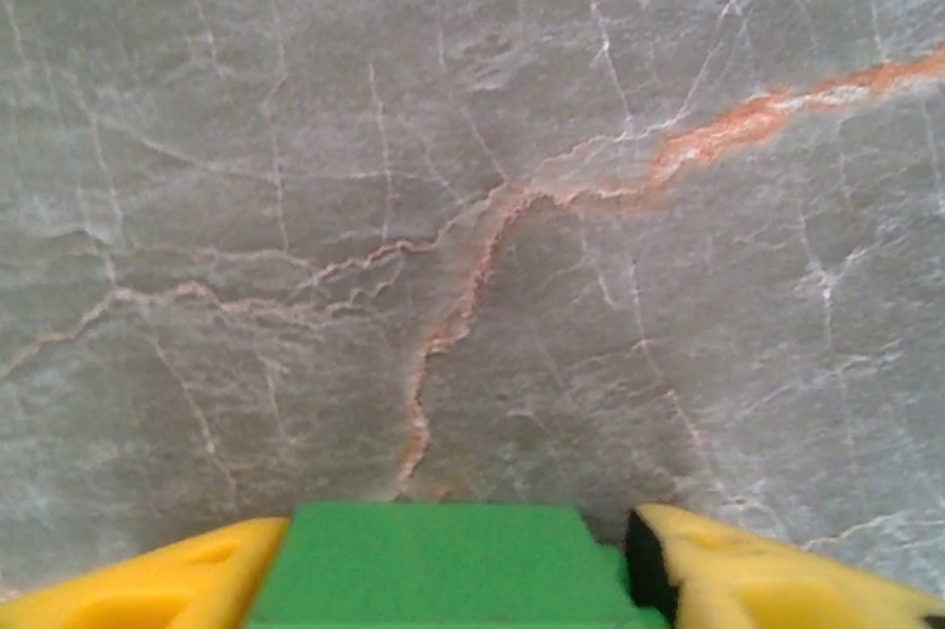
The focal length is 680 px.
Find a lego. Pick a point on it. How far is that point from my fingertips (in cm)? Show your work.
Where the fingertips would meet: at (470, 543), depth ≈ 9.4 cm
Lego: at (437, 610), depth ≈ 6.6 cm
Forward = object depth - fingertip depth = 6.6 - 9.4 = -2.8 cm
Right of the fingertips ≈ -0.4 cm
Down from the fingertips ≈ -0.4 cm
Total distance = √(forward² + right² + down²) = √((-2.8)² + (-0.4)² + (-0.4)²) = 2.9 cm
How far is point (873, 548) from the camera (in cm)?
9.9
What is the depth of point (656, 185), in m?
0.09
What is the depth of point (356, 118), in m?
0.09
